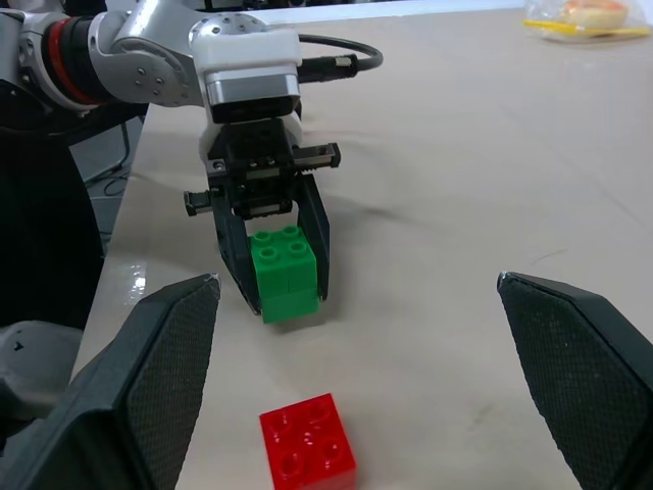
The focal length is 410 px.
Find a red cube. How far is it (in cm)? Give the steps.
Position in the image: (309, 451)
Endpoints: (268, 458), (347, 440)
Apparent size = sqrt((347 - 268)^2 + (458 - 440)^2) = 81 px
Real size ≈ 2.8 cm
Distance from the camera = focal length * real size / apparent size = 410 * 2.8 / 81 = 14.2 cm
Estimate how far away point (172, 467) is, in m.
0.069
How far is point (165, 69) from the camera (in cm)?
24.5
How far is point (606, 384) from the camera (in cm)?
6.5
